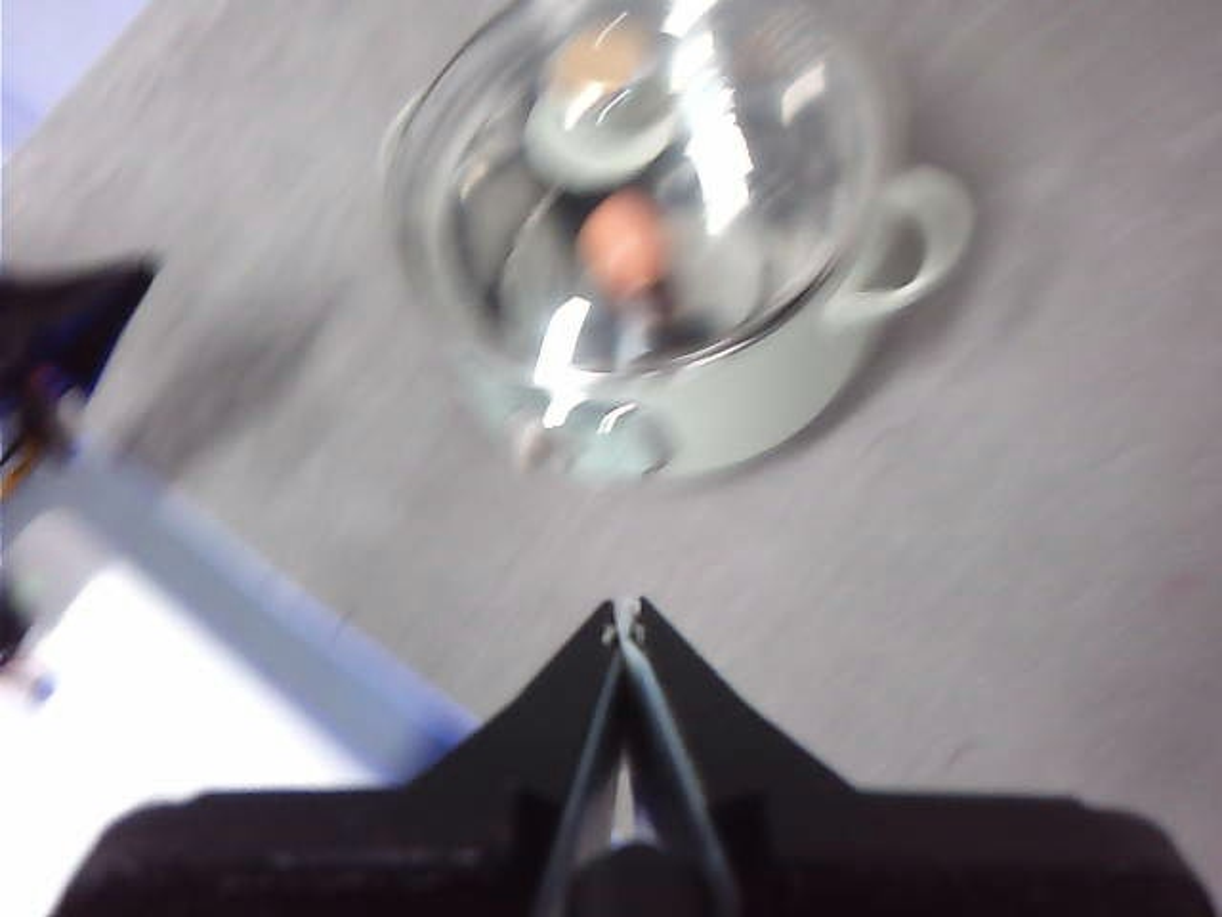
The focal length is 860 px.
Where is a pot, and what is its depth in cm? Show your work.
Pixel: (764, 411)
Edges: (464, 352), (872, 66)
Size in the image = sqrt((872 - 464)^2 + (352 - 66)^2) = 498 px
True size ≈ 23.1 cm
Distance = focal length * true size / size in the image = 860 * 23.1 / 498 = 39.9 cm
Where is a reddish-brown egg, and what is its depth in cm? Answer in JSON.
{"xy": [621, 243], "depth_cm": 44.7}
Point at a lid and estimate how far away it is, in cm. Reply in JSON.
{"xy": [743, 174], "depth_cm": 49.7}
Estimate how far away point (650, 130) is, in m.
0.383
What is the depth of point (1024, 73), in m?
0.558
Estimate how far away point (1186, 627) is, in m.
0.416
